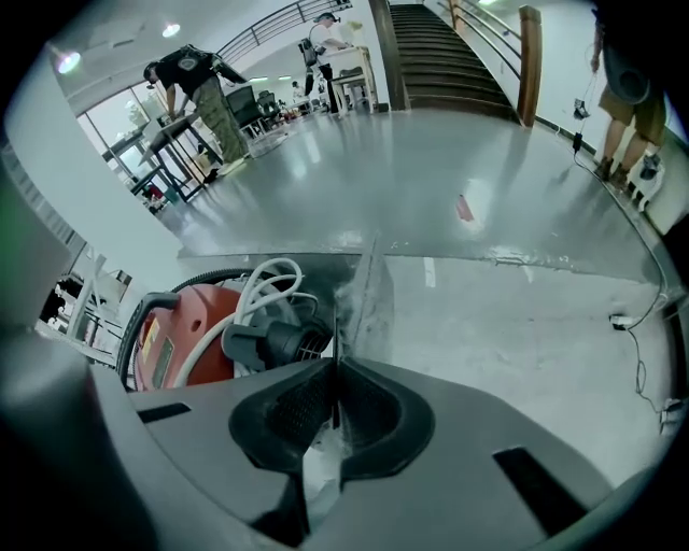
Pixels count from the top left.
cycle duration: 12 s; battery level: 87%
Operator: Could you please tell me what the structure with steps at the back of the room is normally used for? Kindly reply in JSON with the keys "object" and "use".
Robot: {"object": "staircase", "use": "walking up or down between floors"}
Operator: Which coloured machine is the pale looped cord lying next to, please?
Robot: The red machine.
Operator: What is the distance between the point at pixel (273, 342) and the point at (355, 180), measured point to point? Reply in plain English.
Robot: The vector from the point at pixel (273, 342) to the point at (355, 180) has a length of 48.1 cm.
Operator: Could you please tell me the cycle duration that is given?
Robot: The cycle duration is 12 seconds.
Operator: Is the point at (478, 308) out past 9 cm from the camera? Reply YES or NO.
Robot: YES.
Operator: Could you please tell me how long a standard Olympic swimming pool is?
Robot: A standard Olympic swimming pool is 50 metres long.
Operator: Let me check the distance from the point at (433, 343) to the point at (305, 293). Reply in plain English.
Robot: The point at (305, 293) lies at a distance from the point at (433, 343) of about 22.0 cm.
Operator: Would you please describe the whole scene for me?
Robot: This is a wide, fisheye view of an indoor space with a shiny grey floor, seen from behind a gripper with dark jaws. A red machine with a pale looped cord sits near the gripper on the left. Further back, people are standing near tables, and a dark staircase rises behind them.
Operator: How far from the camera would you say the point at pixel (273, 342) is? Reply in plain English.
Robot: From the viewpoint of this photo, the point at pixel (273, 342) is 13.1 cm away.
